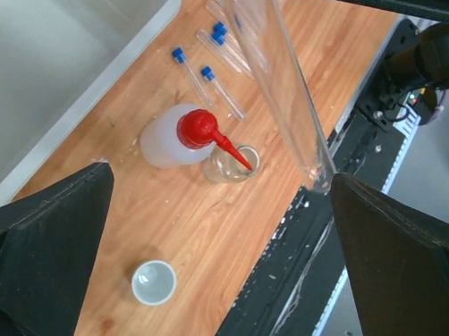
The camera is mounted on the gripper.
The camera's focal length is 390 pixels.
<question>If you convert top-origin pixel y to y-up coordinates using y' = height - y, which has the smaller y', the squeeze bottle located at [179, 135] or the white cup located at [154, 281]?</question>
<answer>The white cup.</answer>
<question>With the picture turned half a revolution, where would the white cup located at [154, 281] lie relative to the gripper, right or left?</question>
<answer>Right.</answer>
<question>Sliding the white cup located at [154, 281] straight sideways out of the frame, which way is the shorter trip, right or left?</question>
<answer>Left.</answer>
